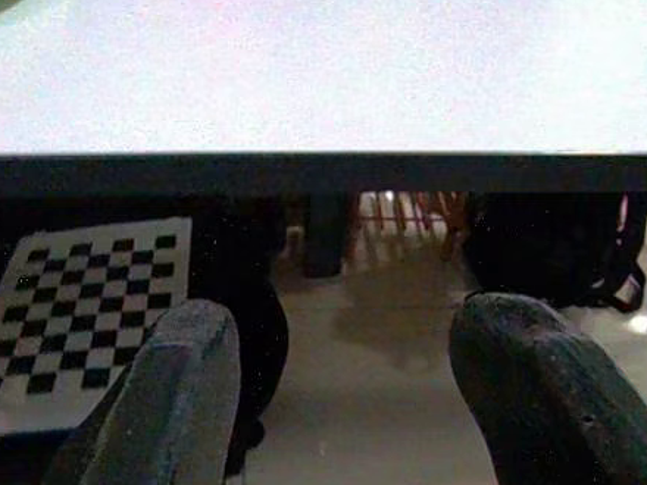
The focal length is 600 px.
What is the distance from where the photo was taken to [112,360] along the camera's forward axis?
709mm

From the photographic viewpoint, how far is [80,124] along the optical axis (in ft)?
0.663

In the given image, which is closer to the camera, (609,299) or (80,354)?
(80,354)

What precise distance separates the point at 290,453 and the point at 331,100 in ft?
2.490

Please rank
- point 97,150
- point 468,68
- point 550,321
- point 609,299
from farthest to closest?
point 609,299 → point 468,68 → point 97,150 → point 550,321

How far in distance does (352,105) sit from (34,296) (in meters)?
0.757

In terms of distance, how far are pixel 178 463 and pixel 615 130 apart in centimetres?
20.2

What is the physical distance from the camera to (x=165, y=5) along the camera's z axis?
272 mm

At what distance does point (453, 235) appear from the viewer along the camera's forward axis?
118.0cm

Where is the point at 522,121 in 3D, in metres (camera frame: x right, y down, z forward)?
(0.071, -0.043, 0.215)

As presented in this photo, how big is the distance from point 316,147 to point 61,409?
1.890ft

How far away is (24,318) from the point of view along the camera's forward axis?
79.3 cm

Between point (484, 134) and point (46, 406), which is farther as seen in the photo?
point (46, 406)

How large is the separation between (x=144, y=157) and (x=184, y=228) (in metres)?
0.774

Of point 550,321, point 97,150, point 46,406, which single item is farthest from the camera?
point 46,406

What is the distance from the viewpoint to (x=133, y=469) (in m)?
0.059

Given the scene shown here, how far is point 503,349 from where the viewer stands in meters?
0.082

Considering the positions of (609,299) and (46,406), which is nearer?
(46,406)

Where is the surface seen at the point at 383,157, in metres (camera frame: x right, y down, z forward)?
(0.020, -0.028, 0.203)

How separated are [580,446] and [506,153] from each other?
154 millimetres

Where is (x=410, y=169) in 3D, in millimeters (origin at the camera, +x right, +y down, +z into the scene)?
(30, -25, 207)

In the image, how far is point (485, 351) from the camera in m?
0.089

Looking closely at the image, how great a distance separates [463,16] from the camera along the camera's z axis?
0.911ft
